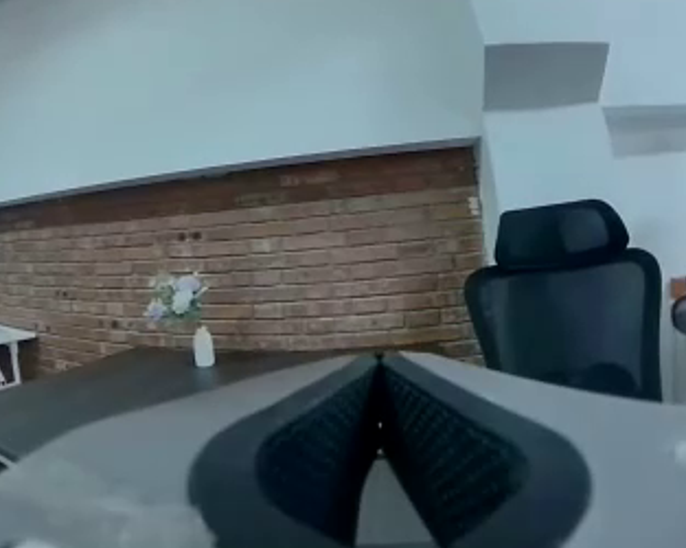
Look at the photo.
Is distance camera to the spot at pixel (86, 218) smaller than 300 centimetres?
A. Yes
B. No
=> A
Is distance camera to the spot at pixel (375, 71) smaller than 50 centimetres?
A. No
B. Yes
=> A
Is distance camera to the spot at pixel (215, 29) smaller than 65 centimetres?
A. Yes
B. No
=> B
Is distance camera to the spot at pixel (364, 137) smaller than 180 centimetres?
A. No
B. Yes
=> B
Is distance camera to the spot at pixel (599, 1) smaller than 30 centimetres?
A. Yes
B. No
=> B
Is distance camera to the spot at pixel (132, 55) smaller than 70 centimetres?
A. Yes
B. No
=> B
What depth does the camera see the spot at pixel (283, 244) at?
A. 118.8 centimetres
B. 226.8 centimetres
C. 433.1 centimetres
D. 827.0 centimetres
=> A
